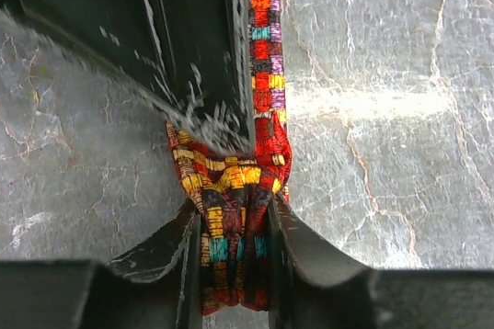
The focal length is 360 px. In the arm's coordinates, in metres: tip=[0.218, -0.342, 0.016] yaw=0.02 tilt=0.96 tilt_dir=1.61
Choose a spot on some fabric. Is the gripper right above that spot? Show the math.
Fabric: at (232, 189)
Spot straight below the gripper: (238, 197)
Error right in the picture ≈ -0.001 m
Error up in the picture ≈ 0.003 m
Picture right, in the arm's axes = (cos(yaw), sin(yaw)) = (cos(0.02), sin(0.02)) = (1.000, 0.020)
Picture up, in the arm's axes = (-sin(yaw), cos(yaw)) = (-0.020, 1.000)
Move = error right × picture right + error up × picture up = -0.001 × (1.000, 0.020) + 0.003 × (-0.020, 1.000) = (-0.001, 0.003) m
New position = tip + move = (0.218, -0.342) + (-0.001, 0.003) = (0.217, -0.339) m
Distance to move = √((-0.001)² + 0.003²) = 0.003 m
Lined up (within 0.02 m)? 0.003 < 0.02, so yes
